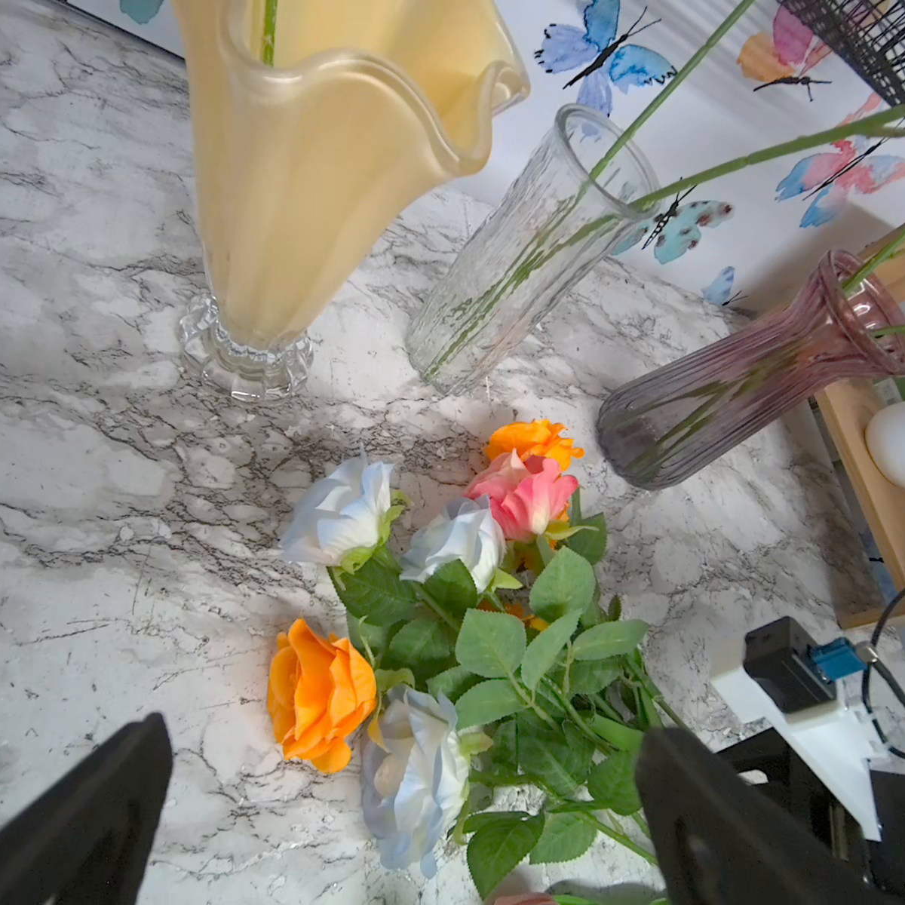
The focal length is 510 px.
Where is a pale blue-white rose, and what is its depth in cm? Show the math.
Position in the image: (418, 762)
Edge pixels: (362, 768), (467, 794)
Span in the image = √((467 − 362)² + (794 − 768)²) = 108 px
Real span ≈ 5.6 cm
Depth = focal length × real span ÷ span in the image = 510 × 5.6 ÷ 108 = 26.4 cm
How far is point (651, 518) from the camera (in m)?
0.482
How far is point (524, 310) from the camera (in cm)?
34.6
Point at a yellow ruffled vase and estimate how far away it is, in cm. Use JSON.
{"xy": [332, 133], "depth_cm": 17.1}
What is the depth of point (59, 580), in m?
0.262
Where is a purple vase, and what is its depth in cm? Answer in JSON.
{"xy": [689, 409], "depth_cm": 41.5}
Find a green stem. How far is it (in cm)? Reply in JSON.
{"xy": [714, 39], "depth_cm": 28.2}
